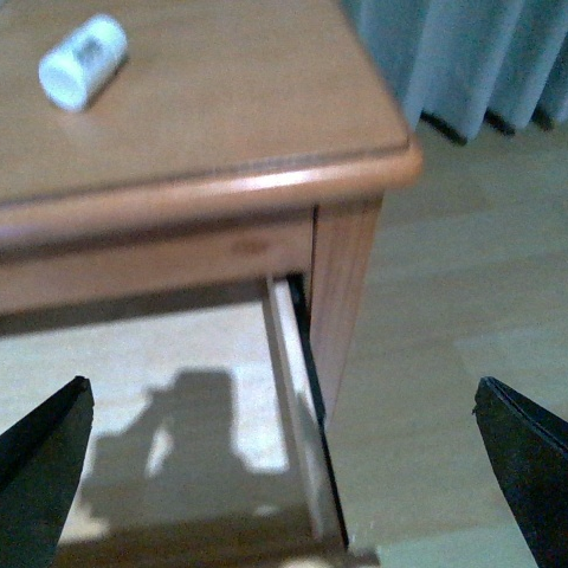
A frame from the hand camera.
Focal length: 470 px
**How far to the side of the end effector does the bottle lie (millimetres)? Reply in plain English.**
That's 97 millimetres to the left.

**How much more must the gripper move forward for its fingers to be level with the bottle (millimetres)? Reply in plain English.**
Around 212 millimetres to go.

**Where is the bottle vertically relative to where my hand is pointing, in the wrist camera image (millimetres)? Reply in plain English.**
Around 49 millimetres up, I think.

